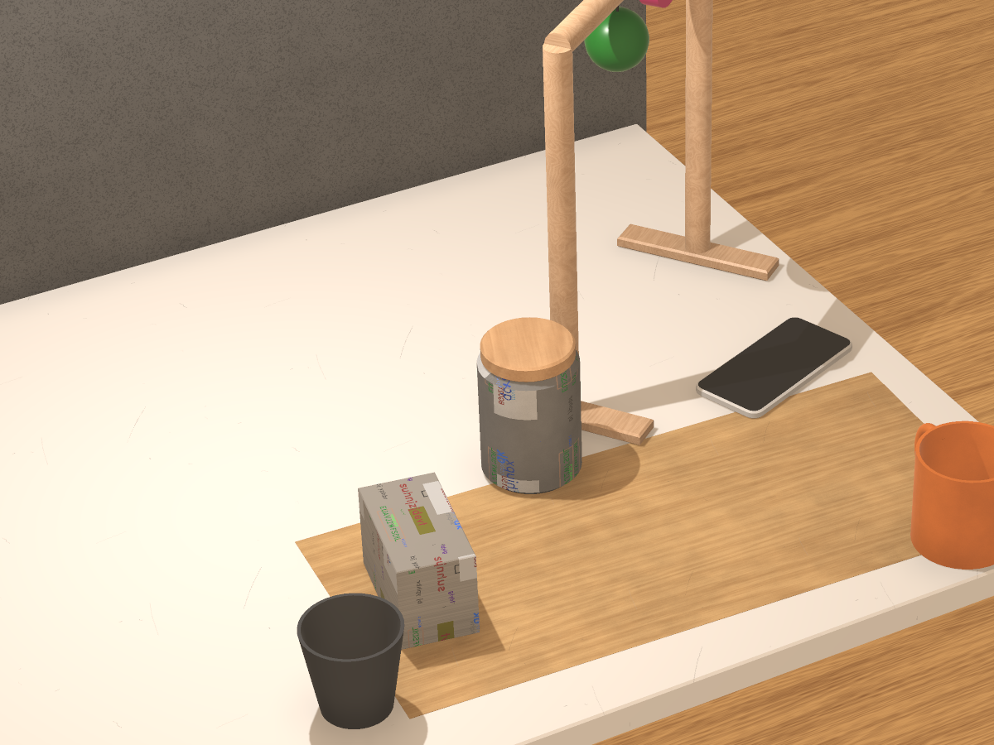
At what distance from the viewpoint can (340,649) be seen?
2275mm

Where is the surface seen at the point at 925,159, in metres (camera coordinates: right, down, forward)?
(0.676, -0.336, 4.494)

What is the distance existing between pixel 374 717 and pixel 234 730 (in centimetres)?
11.2

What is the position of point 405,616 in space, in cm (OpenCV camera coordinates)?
(-7.4, 19.7, 230.6)

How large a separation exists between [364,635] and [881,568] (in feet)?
1.47

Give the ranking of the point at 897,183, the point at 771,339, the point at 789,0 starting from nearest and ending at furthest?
the point at 771,339 < the point at 897,183 < the point at 789,0

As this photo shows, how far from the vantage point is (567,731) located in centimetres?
224.3

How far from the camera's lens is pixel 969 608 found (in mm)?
3573

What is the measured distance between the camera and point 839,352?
8.679ft

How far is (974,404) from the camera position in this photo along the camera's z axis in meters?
3.94

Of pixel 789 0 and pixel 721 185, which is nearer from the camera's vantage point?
pixel 721 185

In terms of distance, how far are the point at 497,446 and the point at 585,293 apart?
1.090ft

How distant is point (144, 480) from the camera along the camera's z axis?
253.0cm

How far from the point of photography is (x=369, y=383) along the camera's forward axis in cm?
264.3

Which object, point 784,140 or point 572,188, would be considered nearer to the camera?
point 572,188

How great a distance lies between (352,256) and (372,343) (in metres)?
0.16

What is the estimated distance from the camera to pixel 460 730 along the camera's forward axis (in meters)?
2.24
